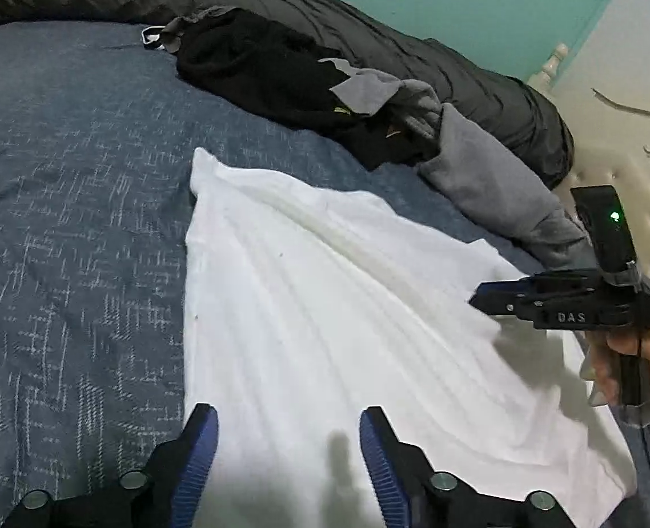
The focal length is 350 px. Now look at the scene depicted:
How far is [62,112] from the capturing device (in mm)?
237

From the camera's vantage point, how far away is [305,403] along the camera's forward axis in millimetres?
164

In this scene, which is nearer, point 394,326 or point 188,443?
point 188,443

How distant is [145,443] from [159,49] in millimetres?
591

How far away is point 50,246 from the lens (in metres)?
0.146

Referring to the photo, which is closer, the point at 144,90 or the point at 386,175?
the point at 144,90

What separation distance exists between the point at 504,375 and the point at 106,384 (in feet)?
0.925

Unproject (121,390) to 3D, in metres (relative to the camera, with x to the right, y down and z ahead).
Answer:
(-0.084, 0.050, 0.122)

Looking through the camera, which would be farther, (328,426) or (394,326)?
(394,326)

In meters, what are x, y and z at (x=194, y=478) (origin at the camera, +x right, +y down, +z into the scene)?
(-0.037, 0.062, 0.084)

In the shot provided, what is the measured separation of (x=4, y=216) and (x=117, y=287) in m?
0.094

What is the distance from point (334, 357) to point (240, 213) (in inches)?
4.38

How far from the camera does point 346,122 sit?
434 millimetres

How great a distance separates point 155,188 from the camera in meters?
0.218

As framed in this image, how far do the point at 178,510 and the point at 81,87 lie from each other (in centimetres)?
40.9

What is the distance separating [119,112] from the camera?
0.891 ft

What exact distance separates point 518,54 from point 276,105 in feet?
3.710

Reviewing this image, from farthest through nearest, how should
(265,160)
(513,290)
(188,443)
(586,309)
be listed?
(265,160), (513,290), (586,309), (188,443)

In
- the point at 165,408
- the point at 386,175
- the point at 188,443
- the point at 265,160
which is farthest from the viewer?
the point at 386,175

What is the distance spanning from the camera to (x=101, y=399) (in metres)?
0.114

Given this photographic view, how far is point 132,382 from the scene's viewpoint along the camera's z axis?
0.127 metres

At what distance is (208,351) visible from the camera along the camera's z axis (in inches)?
6.08

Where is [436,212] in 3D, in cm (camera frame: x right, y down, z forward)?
(14.6, -7.0, 44.3)
